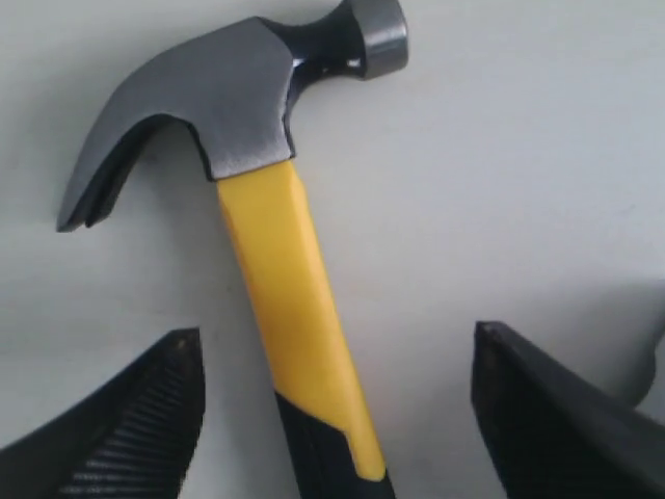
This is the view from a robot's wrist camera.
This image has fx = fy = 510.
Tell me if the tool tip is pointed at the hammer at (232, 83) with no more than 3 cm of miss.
no
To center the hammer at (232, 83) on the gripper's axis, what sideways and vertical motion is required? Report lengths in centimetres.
Left by 2.9 cm, up by 5.9 cm.
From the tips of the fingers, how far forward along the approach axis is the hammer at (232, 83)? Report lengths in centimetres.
Roughly 4.5 cm.
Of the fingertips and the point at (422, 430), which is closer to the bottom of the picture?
The point at (422, 430).
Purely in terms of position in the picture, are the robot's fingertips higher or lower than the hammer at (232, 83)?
Lower.
